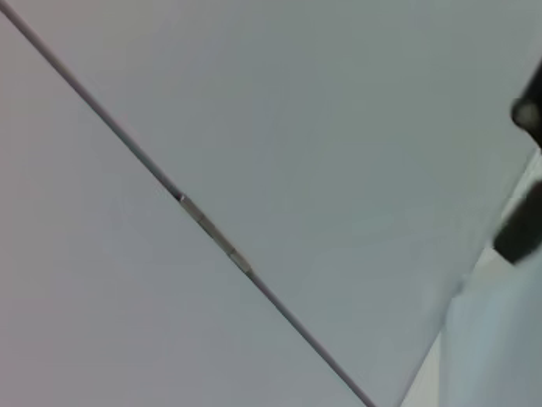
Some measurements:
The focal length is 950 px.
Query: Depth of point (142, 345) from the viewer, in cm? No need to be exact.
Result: about 37 cm
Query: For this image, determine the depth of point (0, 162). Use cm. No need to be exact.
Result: about 33 cm
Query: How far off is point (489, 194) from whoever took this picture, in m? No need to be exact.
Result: about 0.52 m
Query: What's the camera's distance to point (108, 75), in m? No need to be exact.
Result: about 0.36 m
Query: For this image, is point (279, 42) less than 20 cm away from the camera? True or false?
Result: false
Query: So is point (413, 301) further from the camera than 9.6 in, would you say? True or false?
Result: true
